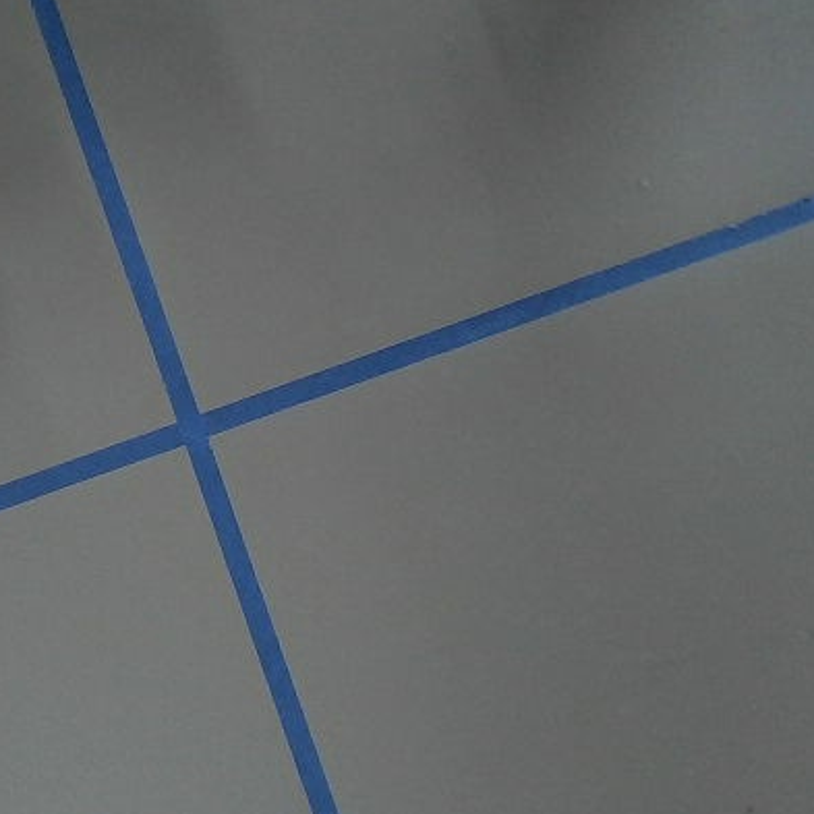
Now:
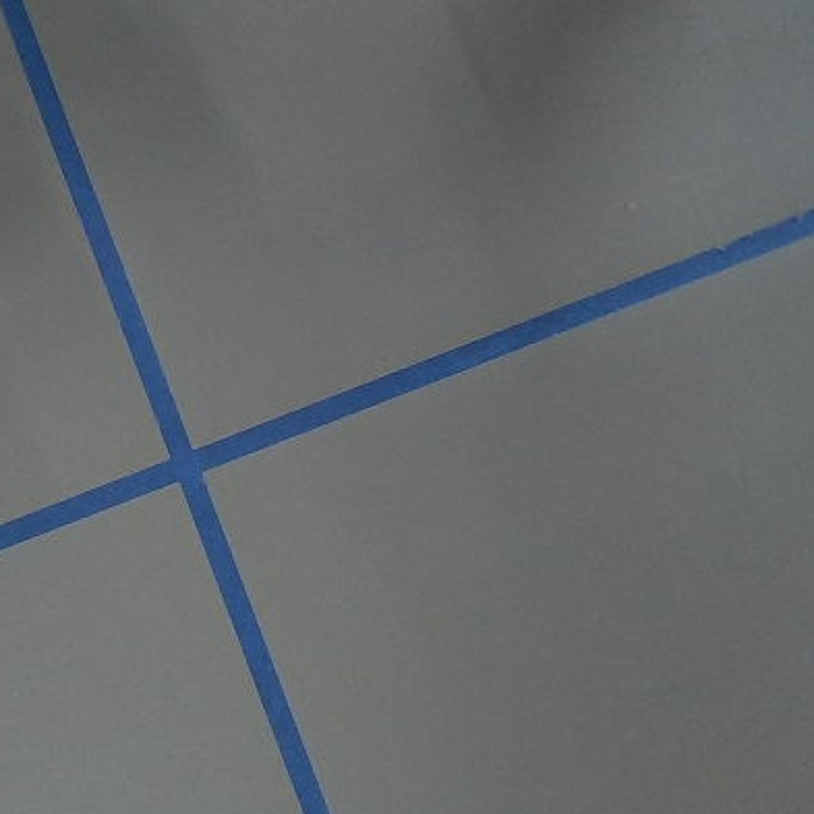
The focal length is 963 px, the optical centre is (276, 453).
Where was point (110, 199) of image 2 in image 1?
[124, 161]
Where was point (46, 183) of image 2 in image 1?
[60, 143]
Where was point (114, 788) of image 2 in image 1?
[114, 745]
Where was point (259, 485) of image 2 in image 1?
[265, 451]
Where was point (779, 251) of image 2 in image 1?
[792, 231]
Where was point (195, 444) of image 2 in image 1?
[202, 408]
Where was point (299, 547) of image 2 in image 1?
[303, 514]
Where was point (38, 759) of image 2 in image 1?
[39, 715]
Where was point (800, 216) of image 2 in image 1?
out of view
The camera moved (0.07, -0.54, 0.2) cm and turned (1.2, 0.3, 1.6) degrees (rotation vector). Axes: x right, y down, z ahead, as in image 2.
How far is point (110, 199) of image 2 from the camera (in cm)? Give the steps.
Match in image 1: (124, 161)
Lens distortion: small
Without the rotation = (124, 161) rotated by (-1.2, -0.3, -1.6) degrees = (112, 187)
Shift in y = 187 - 199 = -12 px
Pixels from centre = 187 - 453 = -266 px
Depth = (focal length × move down - pixels from centre × move ahead) / shift = (963 × (-0.54) - (-266) × 0.2) / (-12) = (-520.02 - (-53.2)) / (-12) = -466.82 / (-12) = 38.9 cm
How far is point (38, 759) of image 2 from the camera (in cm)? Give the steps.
Match in image 1: (39, 715)
Lens distortion: small
Without the rotation = (39, 715) rotated by (-1.2, -0.3, -1.6) degrees = (40, 744)
Shift in y = 744 - 759 = -15 px
Pixels from centre = 744 - 453 = 291 px
Depth = (focal length × move down - pixels from centre × move ahead) / shift = (963 × (-0.54) - 291 × 0.2) / (-15) = (-520.02 - 58.2) / (-15) = -578.22 / (-15) = 38.5 cm
